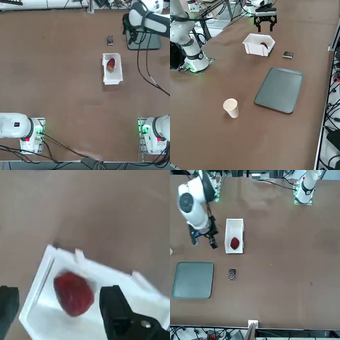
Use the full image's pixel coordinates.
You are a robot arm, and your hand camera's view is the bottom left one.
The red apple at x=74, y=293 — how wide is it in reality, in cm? 6.3 cm
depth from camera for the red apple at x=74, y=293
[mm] 336 mm
